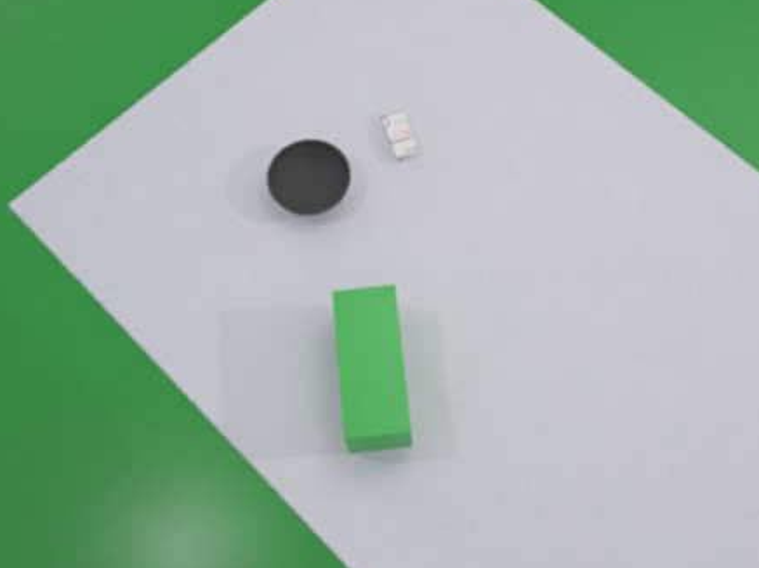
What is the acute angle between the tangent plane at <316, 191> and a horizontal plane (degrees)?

1

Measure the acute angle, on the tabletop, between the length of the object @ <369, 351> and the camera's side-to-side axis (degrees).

84

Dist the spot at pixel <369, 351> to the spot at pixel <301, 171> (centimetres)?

25.3

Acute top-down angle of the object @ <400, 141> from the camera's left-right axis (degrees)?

73

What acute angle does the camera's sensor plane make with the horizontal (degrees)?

21

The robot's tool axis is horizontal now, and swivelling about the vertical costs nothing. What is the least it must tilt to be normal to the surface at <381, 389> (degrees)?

90

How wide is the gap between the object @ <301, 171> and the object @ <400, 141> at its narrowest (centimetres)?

5.5

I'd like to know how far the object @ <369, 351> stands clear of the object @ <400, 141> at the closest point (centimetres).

17.1

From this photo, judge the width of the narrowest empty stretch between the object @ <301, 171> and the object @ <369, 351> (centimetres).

10.6

